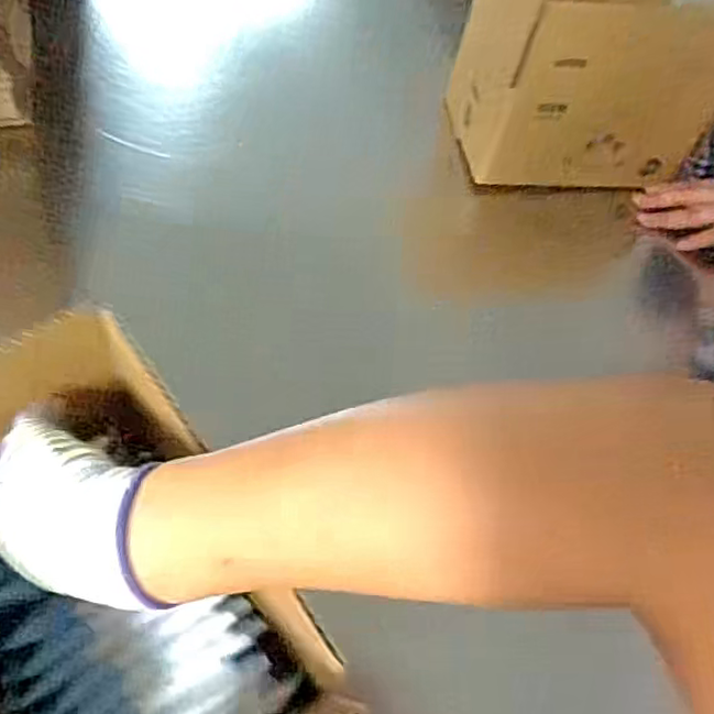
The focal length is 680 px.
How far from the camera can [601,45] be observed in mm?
692

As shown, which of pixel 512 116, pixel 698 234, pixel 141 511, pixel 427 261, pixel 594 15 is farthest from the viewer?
pixel 427 261

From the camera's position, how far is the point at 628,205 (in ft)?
2.776

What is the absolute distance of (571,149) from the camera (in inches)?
31.09

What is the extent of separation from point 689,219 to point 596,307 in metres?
0.137

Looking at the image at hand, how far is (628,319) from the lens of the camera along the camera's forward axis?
0.868 m

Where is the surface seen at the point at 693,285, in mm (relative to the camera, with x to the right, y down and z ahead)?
(400, -82, 850)

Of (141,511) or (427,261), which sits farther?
(427,261)

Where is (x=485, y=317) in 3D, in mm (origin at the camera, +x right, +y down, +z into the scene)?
(164, -48, 894)

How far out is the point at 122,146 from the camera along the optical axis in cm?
107.0

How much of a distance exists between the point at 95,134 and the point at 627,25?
75.4 centimetres

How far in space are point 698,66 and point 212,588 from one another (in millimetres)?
730

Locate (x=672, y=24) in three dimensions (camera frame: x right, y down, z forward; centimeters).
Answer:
(29.4, -30.9, 68.9)

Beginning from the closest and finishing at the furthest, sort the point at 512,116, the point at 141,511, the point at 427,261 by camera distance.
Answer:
1. the point at 141,511
2. the point at 512,116
3. the point at 427,261

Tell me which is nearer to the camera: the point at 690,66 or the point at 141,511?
the point at 141,511

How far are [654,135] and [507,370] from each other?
1.018ft

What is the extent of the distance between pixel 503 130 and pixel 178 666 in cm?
61.8

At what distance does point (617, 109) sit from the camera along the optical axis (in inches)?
29.85

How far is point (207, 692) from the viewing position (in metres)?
0.350

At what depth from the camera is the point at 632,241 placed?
0.852 meters

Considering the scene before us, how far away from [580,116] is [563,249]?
0.164 meters

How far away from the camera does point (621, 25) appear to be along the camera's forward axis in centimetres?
68.5

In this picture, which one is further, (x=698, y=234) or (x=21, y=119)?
(x=698, y=234)
